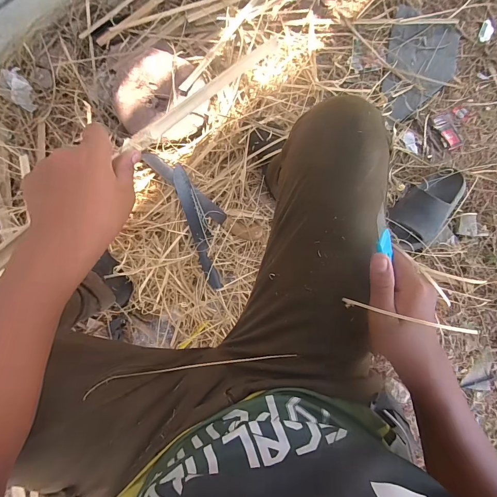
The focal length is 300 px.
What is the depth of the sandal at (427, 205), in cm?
73.0
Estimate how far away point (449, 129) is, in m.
0.824
